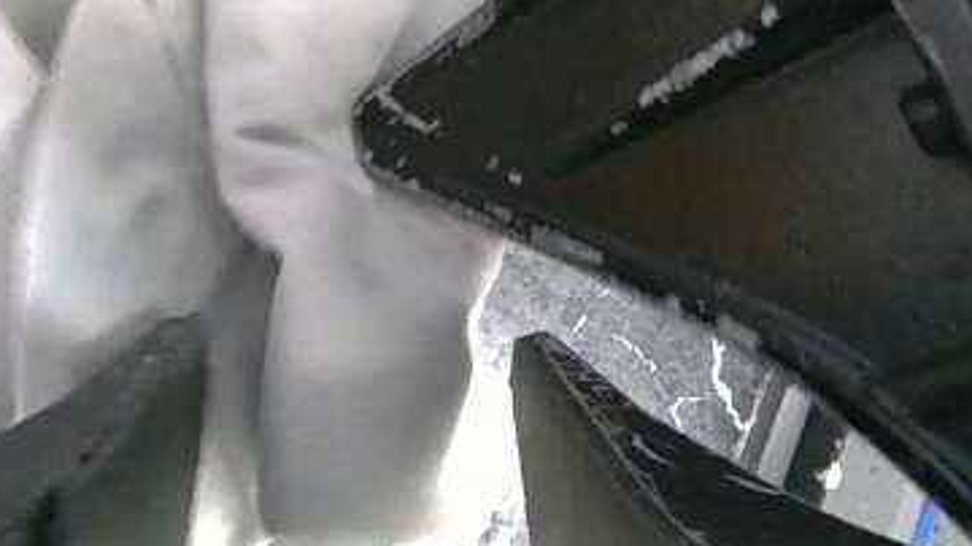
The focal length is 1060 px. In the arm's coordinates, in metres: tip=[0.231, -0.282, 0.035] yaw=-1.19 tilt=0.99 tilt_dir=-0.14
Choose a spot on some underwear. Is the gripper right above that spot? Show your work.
Underwear: at (238, 171)
Spot straight below the gripper: (362, 357)
Error right in the image ≈ -0.013 m
Error up in the image ≈ 0.026 m
Image right, in the arm's axes = (cos(yaw), sin(yaw)) = (cos(-1.19), sin(-1.19)) = (0.372, -0.928)
Image up, in the arm's axes = (-sin(yaw), cos(yaw)) = (0.928, 0.372)
Move = error right × image right + error up × image up = -0.013 × (0.372, -0.928) + 0.026 × (0.928, 0.372) = (0.019, 0.022) m
Goal = tip + move = (0.231, -0.282) + (0.019, 0.022) = (0.250, -0.260) m
Distance to move = √(0.019² + 0.022²) = 0.029 m
Lined up (within 0.02 m)? 0.029 ≥ 0.02, so no
